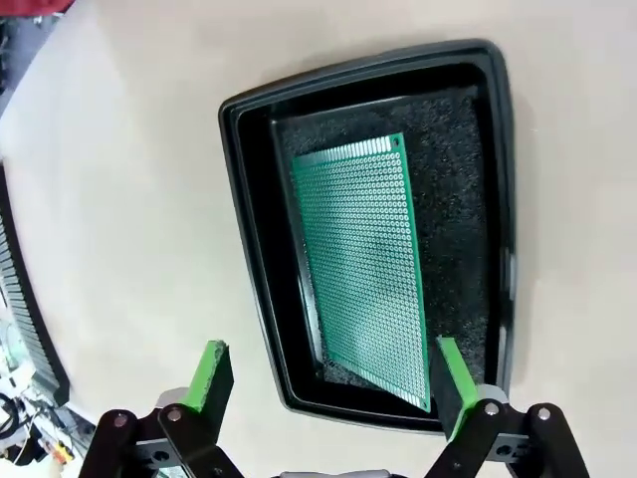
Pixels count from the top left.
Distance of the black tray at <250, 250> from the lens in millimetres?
~187 millimetres
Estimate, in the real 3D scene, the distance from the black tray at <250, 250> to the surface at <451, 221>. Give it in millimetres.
~102 millimetres
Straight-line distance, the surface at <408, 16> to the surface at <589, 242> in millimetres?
~139 millimetres
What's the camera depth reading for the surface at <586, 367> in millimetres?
~152 millimetres
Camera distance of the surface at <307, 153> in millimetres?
~181 millimetres
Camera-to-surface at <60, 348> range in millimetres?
~496 millimetres
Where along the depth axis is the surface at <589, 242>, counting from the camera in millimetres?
~138 millimetres
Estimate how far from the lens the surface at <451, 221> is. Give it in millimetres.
~157 millimetres
